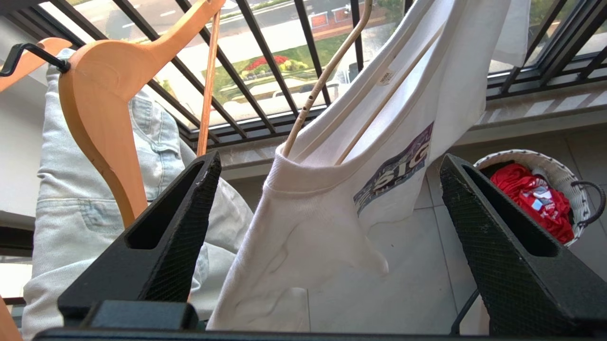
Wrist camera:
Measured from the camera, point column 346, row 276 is 1.22 meters away.
